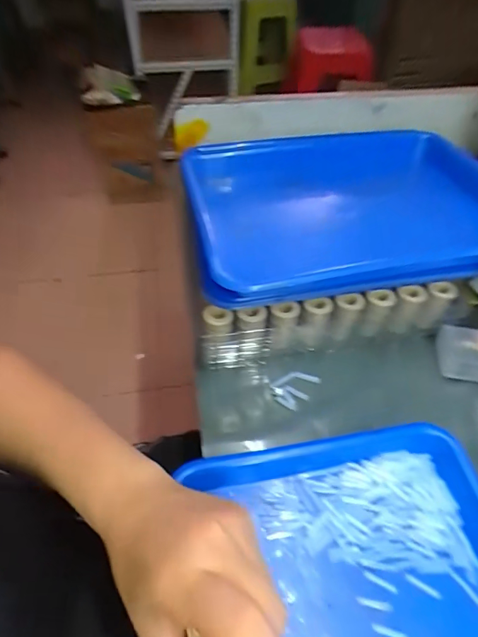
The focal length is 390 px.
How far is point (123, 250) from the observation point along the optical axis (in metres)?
1.53

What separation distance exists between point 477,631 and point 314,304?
27.6cm

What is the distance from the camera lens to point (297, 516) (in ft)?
1.04

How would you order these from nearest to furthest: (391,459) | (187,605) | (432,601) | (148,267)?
1. (187,605)
2. (432,601)
3. (391,459)
4. (148,267)

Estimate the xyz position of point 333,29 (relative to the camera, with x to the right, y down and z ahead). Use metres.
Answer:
(0.331, -1.005, 1.370)

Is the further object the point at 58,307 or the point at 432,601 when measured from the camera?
the point at 58,307

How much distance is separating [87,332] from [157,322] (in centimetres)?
31.9

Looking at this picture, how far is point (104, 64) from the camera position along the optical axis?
151.2 cm

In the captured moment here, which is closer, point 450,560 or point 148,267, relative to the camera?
point 450,560

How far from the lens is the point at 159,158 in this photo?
5.018 ft

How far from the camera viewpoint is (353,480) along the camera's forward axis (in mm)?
332

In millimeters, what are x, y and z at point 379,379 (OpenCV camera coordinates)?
(143, 62, 399)

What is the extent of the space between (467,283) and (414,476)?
0.782ft

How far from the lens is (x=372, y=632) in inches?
10.87

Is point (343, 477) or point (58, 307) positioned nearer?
point (343, 477)

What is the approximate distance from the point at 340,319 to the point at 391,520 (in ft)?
0.58

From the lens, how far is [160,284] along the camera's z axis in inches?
60.97

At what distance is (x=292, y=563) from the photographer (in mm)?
300

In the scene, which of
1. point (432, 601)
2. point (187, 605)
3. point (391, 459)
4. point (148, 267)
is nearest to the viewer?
point (187, 605)

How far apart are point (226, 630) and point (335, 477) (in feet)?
0.64

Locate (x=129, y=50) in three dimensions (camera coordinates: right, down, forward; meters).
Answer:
(-0.375, -0.919, 1.350)

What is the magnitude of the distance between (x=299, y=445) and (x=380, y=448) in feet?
0.24

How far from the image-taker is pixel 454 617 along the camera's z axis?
0.923 ft
